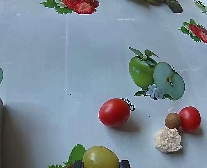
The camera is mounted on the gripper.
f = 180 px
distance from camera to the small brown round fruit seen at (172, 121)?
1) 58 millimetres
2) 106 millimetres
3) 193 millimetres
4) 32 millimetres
3
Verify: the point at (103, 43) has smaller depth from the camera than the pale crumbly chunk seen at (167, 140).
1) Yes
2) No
2
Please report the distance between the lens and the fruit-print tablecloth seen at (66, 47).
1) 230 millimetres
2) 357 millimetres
1
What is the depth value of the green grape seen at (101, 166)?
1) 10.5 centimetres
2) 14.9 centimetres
1
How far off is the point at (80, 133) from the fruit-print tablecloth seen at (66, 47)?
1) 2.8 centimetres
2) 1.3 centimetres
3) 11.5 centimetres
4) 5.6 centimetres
3
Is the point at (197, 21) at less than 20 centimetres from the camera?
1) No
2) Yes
1
